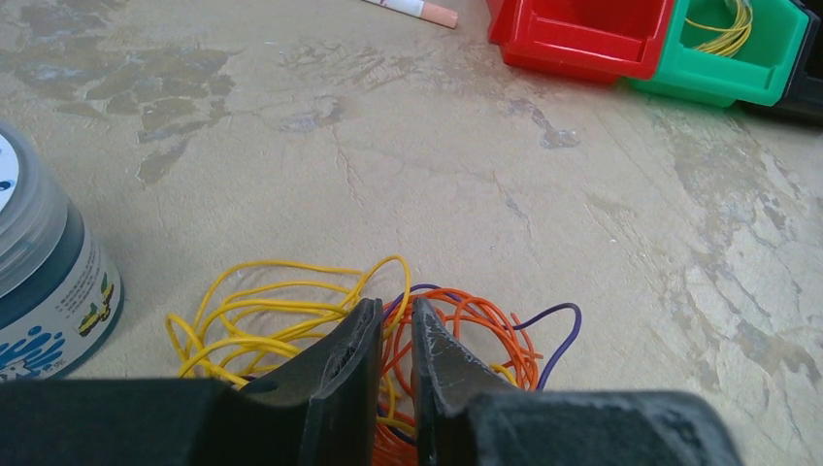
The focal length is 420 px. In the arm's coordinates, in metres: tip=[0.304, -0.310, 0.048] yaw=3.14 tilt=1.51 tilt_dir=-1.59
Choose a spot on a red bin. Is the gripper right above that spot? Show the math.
Red bin: pixel (584, 39)
Spot straight below the gripper: (381, 349)
Error right in the image ~ 0.132 m
Error up in the image ~ 0.230 m
Image right, in the arm's axes = (cos(yaw), sin(yaw)) = (cos(3.14), sin(3.14)) = (-1.000, 0.002)
Image up, in the arm's axes = (-sin(yaw), cos(yaw)) = (-0.002, -1.000)
Move = error right * image right + error up * image up = 0.132 * (-1.000, 0.002) + 0.230 * (-0.002, -1.000) = (-0.132, -0.230) m
New position = tip + move = (0.304, -0.310) + (-0.132, -0.230) = (0.172, -0.540) m
Length of the move = sqrt((-0.132)**2 + (-0.230)**2) = 0.265 m
Lined up (within 0.02 m)? 0.265 >= 0.02, so no
